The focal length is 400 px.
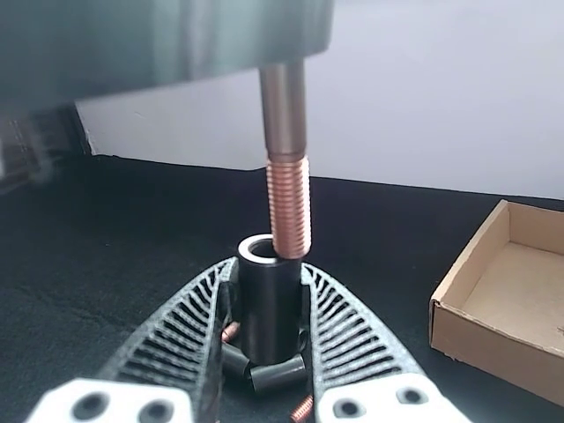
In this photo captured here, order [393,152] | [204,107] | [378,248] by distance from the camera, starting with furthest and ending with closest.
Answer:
[204,107]
[393,152]
[378,248]

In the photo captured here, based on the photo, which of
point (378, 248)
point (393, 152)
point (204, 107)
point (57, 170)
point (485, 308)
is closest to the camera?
point (485, 308)

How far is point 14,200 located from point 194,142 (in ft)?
1.124

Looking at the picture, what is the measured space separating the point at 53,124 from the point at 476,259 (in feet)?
2.485

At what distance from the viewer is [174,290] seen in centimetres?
39.3

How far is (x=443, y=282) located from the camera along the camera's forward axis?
271 millimetres

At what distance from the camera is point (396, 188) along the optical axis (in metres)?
0.512

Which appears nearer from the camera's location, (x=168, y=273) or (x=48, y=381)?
(x=48, y=381)

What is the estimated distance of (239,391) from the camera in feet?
0.900

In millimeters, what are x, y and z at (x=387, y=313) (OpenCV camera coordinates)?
(86, 85, 319)

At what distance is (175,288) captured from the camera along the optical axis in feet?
1.294

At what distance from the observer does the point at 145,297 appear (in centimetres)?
39.0

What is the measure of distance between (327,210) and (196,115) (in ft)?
0.921

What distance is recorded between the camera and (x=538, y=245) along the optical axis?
1.133 ft

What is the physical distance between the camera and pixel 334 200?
1.669 ft

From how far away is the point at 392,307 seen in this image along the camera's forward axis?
323mm

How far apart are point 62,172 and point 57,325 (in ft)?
1.747

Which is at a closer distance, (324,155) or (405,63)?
(405,63)

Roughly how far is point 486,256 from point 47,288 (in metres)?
0.433

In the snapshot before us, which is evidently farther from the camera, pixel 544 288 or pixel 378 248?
pixel 378 248

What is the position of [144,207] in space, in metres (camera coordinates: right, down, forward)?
(-0.197, 0.001, 0.591)

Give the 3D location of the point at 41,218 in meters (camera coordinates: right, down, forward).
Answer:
(-0.360, 0.019, 0.612)

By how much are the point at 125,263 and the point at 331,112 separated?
0.311 m
